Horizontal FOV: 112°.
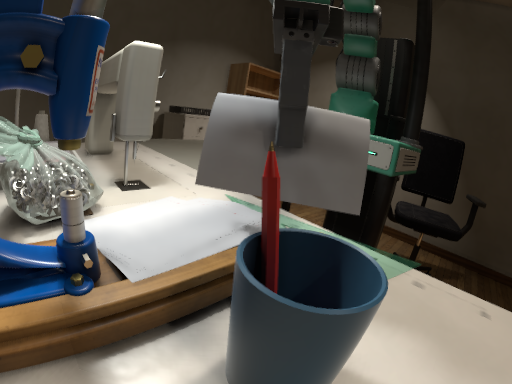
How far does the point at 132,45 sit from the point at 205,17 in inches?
102.08

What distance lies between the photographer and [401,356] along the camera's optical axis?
0.515ft

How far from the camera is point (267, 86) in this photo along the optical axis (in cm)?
324.9

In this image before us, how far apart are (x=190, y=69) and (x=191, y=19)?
0.56m

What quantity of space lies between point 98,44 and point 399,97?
0.86 m

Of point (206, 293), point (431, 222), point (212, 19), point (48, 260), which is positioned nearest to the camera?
point (48, 260)

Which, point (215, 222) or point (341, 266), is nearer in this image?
point (341, 266)

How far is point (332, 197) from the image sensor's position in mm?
233

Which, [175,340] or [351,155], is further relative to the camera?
[351,155]

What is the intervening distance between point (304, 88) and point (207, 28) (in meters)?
2.83

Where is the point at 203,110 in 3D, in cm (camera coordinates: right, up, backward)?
(-53.9, 83.7, -256.7)

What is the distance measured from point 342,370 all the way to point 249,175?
0.18m

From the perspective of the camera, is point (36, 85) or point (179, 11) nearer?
point (36, 85)

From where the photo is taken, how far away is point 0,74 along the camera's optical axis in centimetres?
8.4

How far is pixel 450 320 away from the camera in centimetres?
19.6

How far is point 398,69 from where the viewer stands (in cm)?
71.4

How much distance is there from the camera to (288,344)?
0.297 ft

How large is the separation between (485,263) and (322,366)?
2.78m

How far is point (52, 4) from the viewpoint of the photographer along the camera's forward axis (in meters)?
1.29

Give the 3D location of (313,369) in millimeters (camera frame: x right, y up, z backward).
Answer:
(25, -77, -94)

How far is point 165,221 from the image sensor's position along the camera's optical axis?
0.950 ft

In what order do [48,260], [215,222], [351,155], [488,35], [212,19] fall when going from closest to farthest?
[48,260] < [351,155] < [215,222] < [488,35] < [212,19]

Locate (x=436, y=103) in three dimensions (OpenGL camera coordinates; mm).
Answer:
(1733, 850, -2000)
